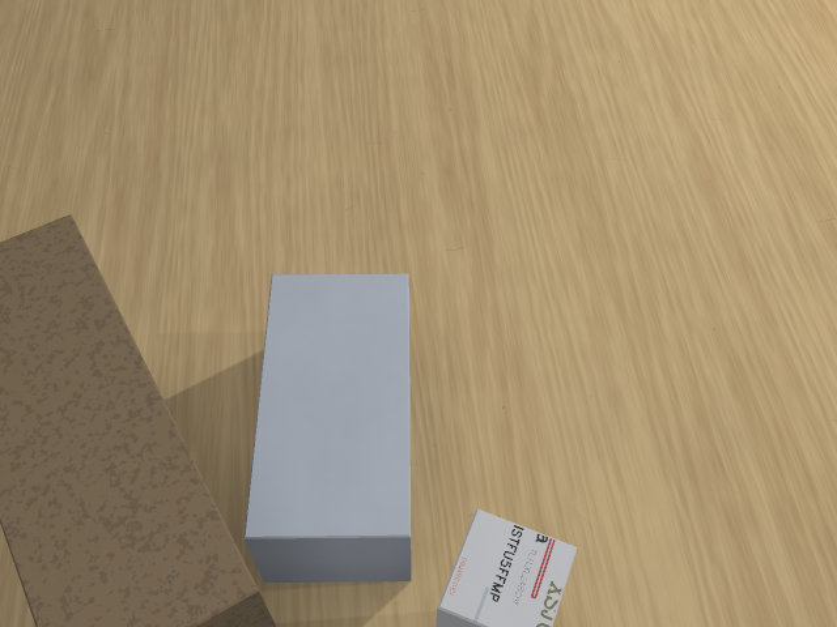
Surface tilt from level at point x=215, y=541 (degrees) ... 0°
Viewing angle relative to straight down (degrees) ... 35°
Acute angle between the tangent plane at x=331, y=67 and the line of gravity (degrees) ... 90°
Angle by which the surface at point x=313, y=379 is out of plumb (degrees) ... 90°
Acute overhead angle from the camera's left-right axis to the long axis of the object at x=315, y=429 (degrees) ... 89°
